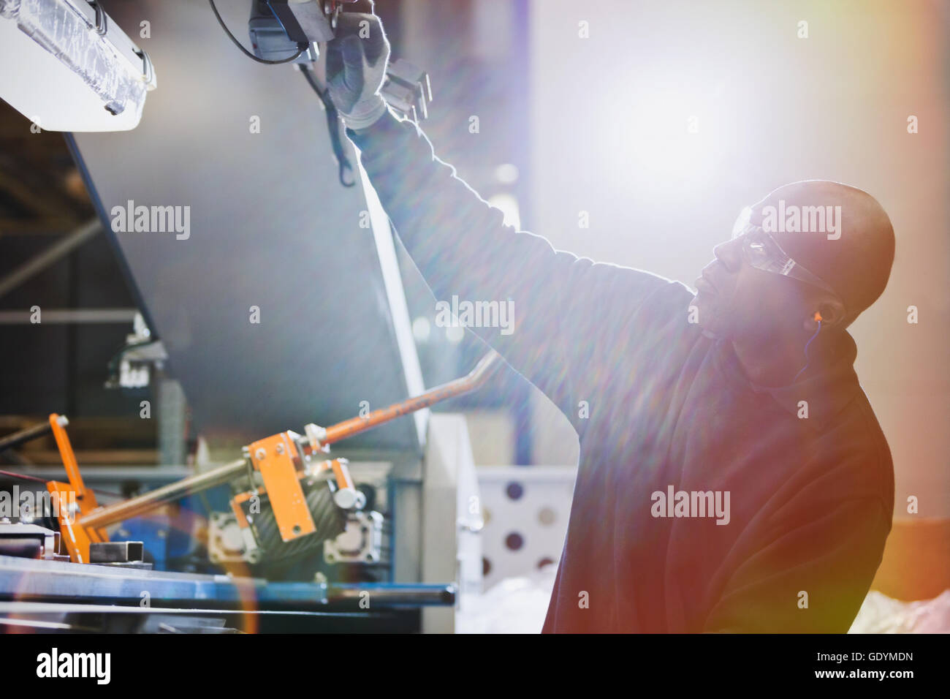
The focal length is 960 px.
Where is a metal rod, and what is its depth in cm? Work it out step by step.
Location: (329, 436)
Edge pixels: (82, 525), (498, 360)
Size in the image = √((498 - 82)² + (525 - 360)²) = 448 px
Physical size ≈ 75.2 cm
Depth = focal length × physical size / size in the image = 960 × 75.2 / 448 = 161.1 cm
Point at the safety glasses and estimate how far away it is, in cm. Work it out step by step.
Location: (772, 253)
Edge pixels: (734, 225), (842, 304)
Size in the image = √((842 - 734)² + (304 - 225)²) = 134 px
Physical size ≈ 19.8 cm
Depth = focal length × physical size / size in the image = 960 × 19.8 / 134 = 141.9 cm
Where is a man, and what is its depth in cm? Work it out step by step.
Location: (674, 390)
Edge pixels: (336, 43), (868, 585)
Size in the image = √((868 - 336)² + (585 - 43)²) = 759 px
Physical size ≈ 110.0 cm
Depth = focal length × physical size / size in the image = 960 × 110.0 / 759 = 139.1 cm
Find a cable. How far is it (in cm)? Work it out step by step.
Location: (332, 127)
Edge pixels: (306, 66), (351, 186)
Size in the image = √((351 - 306)² + (186 - 66)²) = 128 px
Physical size ≈ 19.7 cm
Depth = focal length × physical size / size in the image = 960 × 19.7 / 128 = 147.8 cm
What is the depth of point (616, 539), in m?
1.378
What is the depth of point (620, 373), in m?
1.443
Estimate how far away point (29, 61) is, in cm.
127.3
